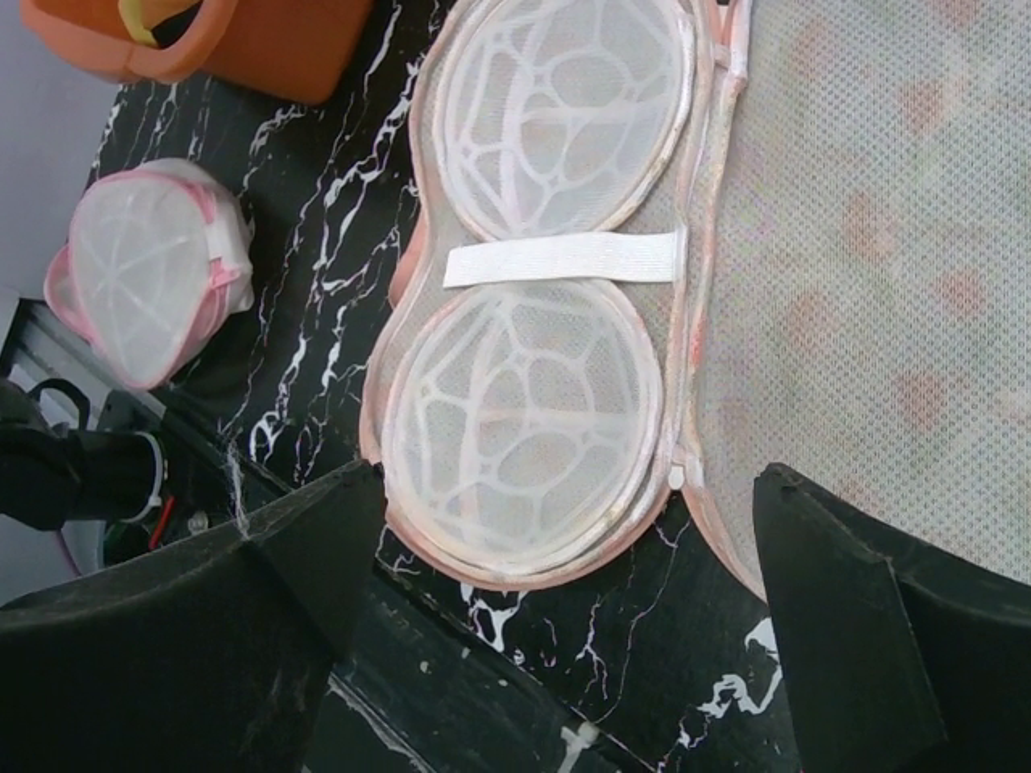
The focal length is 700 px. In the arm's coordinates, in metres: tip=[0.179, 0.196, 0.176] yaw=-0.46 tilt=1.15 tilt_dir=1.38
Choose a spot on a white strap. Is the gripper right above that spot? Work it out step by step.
White strap: pixel (577, 256)
Where the gripper would land: (784, 503)
Gap right in the image ≈ -0.084 m
Gap up in the image ≈ 0.117 m
Image right, in the arm's axes = (cos(yaw), sin(yaw)) = (cos(-0.46), sin(-0.46)) = (0.896, -0.444)
Image up, in the arm's axes = (-sin(yaw), cos(yaw)) = (0.444, 0.896)
Move = gap right × image right + gap up × image up = -0.084 × (0.896, -0.444) + 0.117 × (0.444, 0.896) = (-0.023, 0.142) m
Goal = tip + move = (0.179, 0.196) + (-0.023, 0.142) = (0.156, 0.338) m
Length of the move = √((-0.023)² + 0.142²) = 0.144 m
Lined up (within 0.02 m)? 0.144 ≥ 0.02, so no
